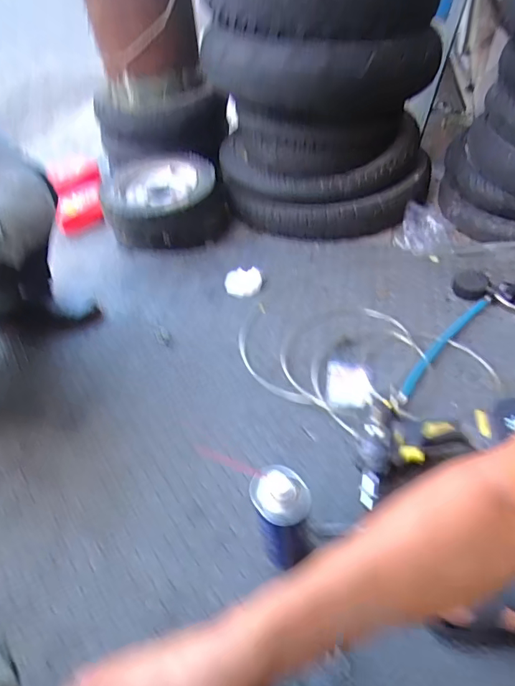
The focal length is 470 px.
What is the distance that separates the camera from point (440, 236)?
1150 millimetres

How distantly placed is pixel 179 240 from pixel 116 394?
0.49 metres

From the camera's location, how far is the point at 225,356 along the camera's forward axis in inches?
38.38

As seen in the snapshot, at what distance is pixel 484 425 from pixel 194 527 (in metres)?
0.45

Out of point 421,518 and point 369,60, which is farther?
point 369,60

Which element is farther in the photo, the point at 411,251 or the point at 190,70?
the point at 190,70

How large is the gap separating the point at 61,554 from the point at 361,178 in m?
1.05

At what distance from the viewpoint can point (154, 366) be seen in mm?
964

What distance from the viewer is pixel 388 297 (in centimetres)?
104.1

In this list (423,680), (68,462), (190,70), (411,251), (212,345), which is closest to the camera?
(423,680)

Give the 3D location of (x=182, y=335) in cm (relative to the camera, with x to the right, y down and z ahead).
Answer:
(-16.7, -1.6, 103.0)

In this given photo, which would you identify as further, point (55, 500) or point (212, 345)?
point (212, 345)

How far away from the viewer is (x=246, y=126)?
1253 millimetres

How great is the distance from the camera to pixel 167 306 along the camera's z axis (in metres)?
1.08

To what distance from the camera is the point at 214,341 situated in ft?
3.31

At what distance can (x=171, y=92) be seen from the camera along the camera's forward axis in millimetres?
1305

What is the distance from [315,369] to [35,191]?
1.863ft

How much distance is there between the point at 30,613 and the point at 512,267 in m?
1.13

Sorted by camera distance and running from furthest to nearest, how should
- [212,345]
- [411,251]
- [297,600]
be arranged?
[411,251] → [212,345] → [297,600]

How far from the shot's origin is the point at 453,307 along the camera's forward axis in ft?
3.25

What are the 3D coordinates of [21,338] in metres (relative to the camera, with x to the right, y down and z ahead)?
(-0.536, -0.009, 1.051)

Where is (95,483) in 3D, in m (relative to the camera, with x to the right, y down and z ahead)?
(-0.269, 0.233, 0.774)

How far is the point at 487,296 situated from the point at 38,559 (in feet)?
3.17
